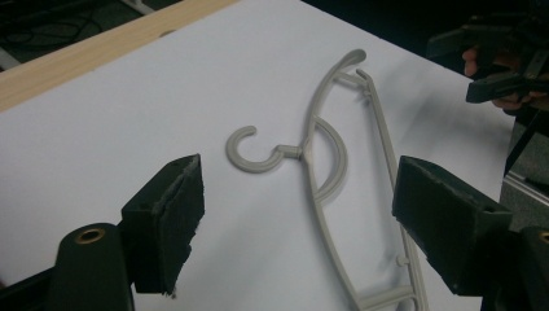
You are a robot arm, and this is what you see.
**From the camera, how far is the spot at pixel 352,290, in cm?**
Close to 23.5 centimeters.

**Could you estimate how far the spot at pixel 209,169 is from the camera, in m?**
Maybe 0.301 meters.

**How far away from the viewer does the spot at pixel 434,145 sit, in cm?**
About 36.9 centimeters from the camera.

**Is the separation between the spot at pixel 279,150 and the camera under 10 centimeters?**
No

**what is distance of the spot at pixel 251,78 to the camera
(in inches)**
Maybe 15.8 inches.

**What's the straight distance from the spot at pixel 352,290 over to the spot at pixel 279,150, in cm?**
My estimate is 15.8 centimeters.

